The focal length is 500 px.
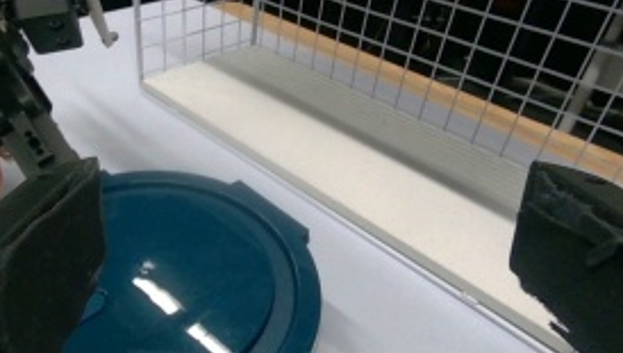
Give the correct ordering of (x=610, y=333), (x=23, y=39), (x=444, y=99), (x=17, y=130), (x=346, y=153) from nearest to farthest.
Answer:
(x=610, y=333) → (x=17, y=130) → (x=23, y=39) → (x=346, y=153) → (x=444, y=99)

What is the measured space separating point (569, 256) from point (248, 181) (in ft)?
0.997

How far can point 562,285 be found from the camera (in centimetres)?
8.5

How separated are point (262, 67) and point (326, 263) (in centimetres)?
26.1

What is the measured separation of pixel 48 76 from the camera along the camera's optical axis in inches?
18.06

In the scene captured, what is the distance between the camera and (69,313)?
0.075 m

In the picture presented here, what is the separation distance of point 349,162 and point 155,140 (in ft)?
0.523

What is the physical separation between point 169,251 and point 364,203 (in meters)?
0.173

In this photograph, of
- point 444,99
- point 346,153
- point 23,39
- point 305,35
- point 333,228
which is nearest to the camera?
point 23,39

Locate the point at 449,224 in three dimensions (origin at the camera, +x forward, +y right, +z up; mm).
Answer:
(346, 91, -32)

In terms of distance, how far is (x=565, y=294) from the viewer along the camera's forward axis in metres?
0.085

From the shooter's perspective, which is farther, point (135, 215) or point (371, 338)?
point (371, 338)

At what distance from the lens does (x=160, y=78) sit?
1.503ft

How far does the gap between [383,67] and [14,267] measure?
0.528 meters

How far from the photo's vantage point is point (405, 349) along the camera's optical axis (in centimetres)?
27.6

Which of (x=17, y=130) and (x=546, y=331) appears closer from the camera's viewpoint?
(x=17, y=130)

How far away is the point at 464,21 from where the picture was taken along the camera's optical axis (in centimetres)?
49.2

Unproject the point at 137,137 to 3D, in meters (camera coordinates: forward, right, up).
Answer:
(0.398, -0.145, 0.032)

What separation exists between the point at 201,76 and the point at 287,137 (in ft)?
0.421

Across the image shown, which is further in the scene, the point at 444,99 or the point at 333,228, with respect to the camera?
the point at 444,99

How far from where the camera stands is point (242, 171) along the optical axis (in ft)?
1.251

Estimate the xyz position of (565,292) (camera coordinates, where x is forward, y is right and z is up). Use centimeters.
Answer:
(8.5, 4.1, -1.9)

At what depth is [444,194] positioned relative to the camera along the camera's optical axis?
1.223 ft
